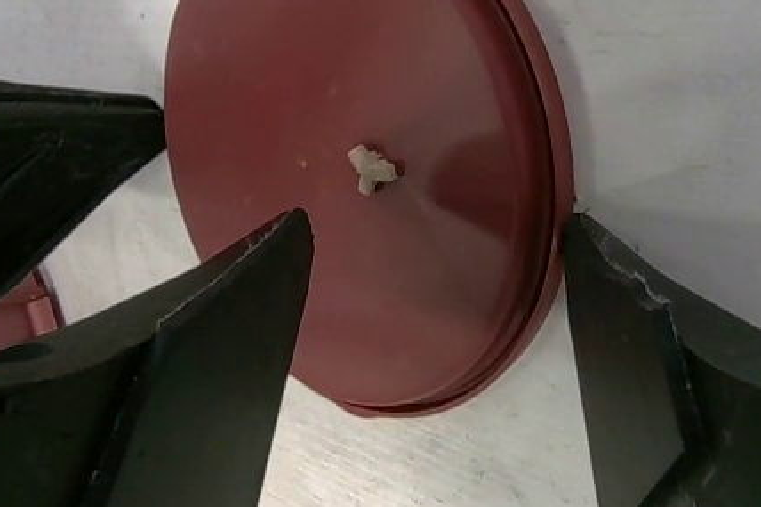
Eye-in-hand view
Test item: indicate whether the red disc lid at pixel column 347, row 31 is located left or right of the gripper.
left
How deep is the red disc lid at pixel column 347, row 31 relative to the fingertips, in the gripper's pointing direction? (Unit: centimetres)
4.4
